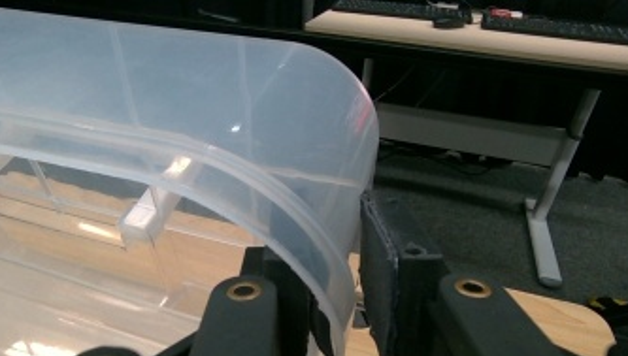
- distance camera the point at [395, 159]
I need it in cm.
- 206.6 cm
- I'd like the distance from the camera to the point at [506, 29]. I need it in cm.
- 117.8 cm
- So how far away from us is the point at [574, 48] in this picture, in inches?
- 41.7 in
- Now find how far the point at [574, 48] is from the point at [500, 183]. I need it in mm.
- 946 mm
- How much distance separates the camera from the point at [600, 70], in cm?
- 96.5 cm
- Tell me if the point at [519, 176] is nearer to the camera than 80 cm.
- No
